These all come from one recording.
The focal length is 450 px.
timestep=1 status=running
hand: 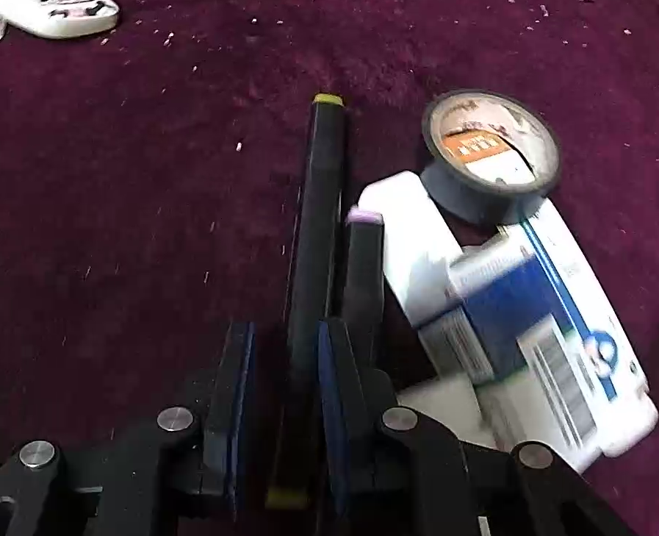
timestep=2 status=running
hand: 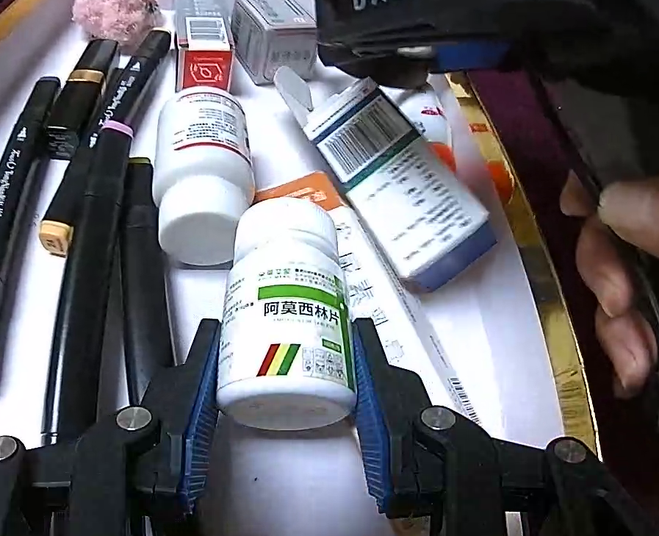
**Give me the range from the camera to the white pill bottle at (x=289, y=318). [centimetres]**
10.2 centimeters

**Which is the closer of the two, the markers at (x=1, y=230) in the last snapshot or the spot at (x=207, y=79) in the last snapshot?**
the markers at (x=1, y=230) in the last snapshot

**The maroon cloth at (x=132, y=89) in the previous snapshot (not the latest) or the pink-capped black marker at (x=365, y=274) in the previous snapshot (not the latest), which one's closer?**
the pink-capped black marker

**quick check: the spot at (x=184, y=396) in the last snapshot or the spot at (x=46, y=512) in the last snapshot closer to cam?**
the spot at (x=46, y=512) in the last snapshot

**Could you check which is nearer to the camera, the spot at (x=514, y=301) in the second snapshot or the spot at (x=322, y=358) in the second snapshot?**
the spot at (x=322, y=358) in the second snapshot

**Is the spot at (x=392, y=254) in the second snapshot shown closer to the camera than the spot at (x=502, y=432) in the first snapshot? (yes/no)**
no

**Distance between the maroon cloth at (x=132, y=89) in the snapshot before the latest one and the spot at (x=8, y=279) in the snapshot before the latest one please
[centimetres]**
9.6 centimeters

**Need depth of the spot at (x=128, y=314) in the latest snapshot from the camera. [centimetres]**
12.2 centimeters

